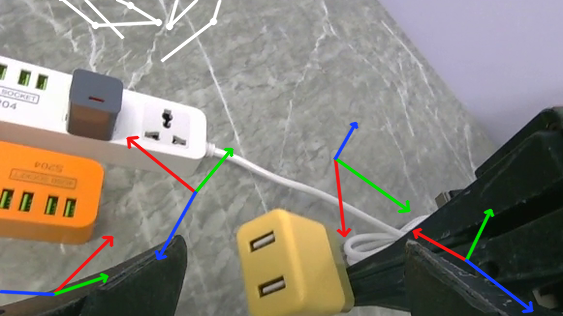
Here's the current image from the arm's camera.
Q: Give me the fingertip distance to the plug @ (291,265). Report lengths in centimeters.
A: 1.4
